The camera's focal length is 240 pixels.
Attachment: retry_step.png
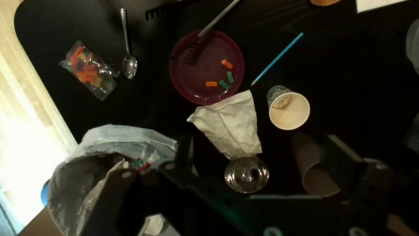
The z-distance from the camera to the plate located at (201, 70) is 615mm.
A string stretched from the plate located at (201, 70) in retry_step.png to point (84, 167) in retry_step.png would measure 345mm.
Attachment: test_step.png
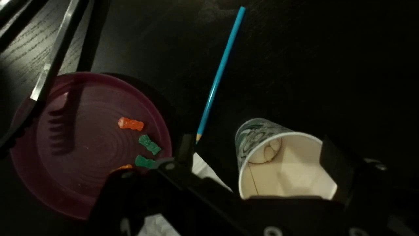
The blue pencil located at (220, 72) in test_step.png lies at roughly 294mm from the camera.
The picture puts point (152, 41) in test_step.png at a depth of 284mm.
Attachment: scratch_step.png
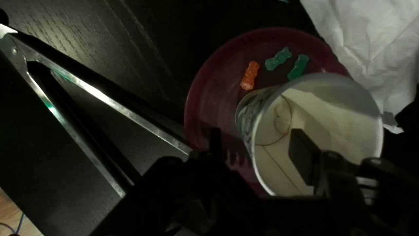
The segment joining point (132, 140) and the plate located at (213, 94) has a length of 98mm.
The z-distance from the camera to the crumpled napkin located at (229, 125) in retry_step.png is 660mm.
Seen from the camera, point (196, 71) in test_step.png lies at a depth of 294mm.
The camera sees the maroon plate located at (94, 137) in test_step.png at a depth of 301mm.
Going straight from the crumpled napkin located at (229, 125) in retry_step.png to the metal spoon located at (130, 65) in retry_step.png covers 301mm.
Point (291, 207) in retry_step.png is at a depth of 91mm.
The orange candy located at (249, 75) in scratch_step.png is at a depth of 249mm.
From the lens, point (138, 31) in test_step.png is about 280mm away.
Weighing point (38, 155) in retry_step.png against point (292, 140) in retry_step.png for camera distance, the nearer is point (292, 140) in retry_step.png.
